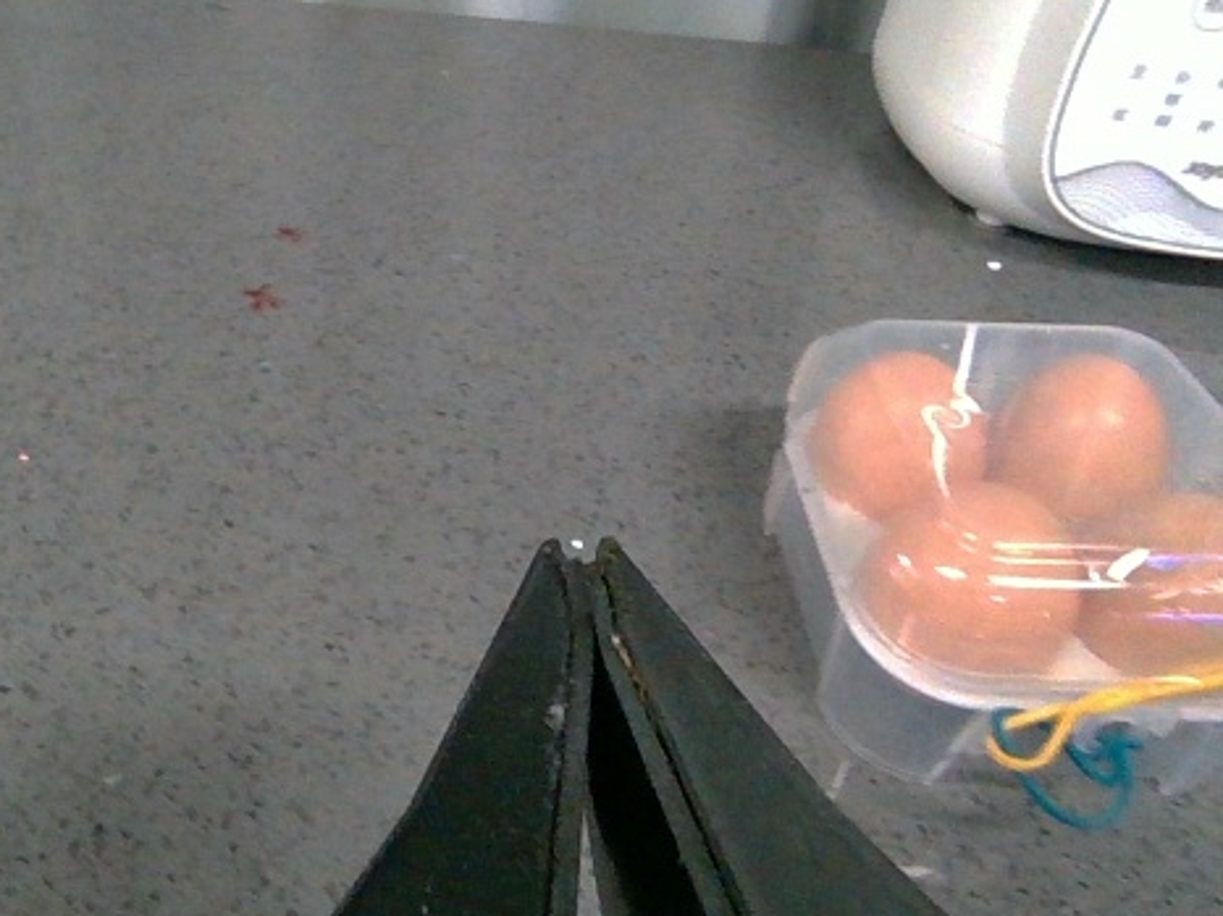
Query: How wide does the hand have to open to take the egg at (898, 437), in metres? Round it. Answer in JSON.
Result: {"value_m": 0.04}
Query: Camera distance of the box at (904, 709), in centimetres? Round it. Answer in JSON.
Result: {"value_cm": 22}
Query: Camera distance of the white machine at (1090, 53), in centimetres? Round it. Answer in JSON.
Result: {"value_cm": 37}
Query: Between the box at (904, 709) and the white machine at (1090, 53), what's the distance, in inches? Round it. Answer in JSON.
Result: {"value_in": 11}
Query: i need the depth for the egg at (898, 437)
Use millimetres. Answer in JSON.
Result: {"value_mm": 233}
